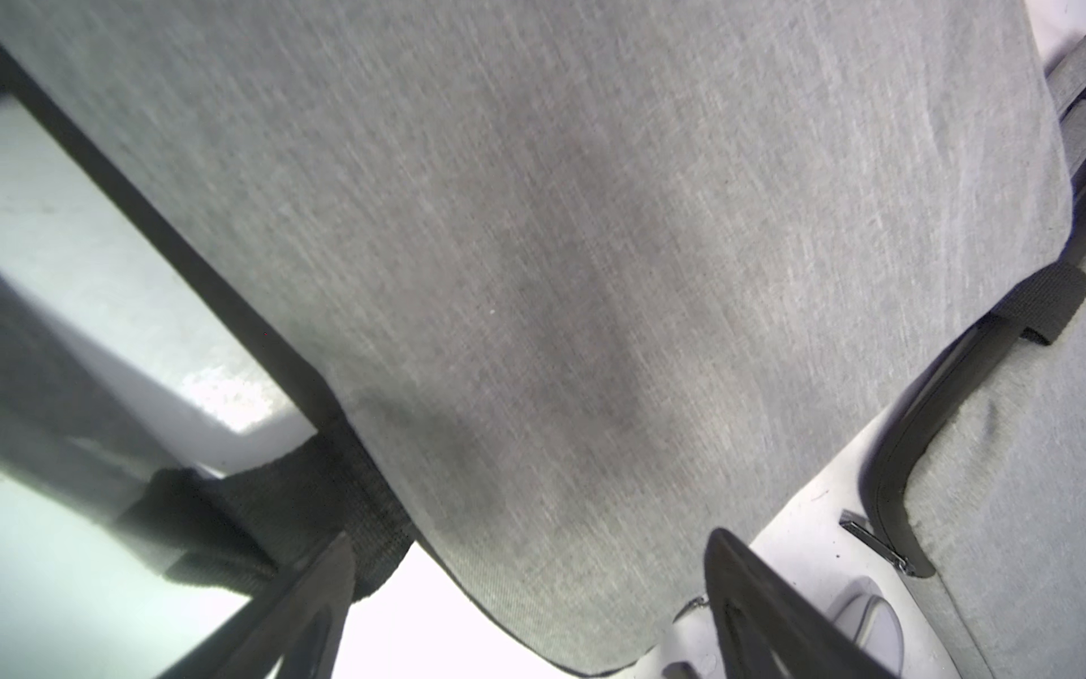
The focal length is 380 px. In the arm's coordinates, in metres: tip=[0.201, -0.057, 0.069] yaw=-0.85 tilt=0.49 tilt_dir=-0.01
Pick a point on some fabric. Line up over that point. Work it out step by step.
Fabric: pixel (612, 241)
Where the gripper would land: (499, 477)
Offset right in the picture ≈ 0.033 m
Offset up in the picture ≈ 0.074 m
Picture right, in the arm's axes = (cos(yaw), sin(yaw)) = (cos(-0.85), sin(-0.85)) = (0.660, -0.751)
Picture up, in the arm's axes = (-sin(yaw), cos(yaw)) = (0.751, 0.660)
Move = offset right × picture right + offset up × picture up = 0.033 × (0.660, -0.751) + 0.074 × (0.751, 0.660) = (0.077, 0.024) m
New position = tip + move = (0.201, -0.057) + (0.077, 0.024) = (0.278, -0.033) m
Distance to move = √(0.077² + 0.024²) = 0.081 m
Lined up already (within 0.02 m)? 0.081 ≥ 0.02, so no
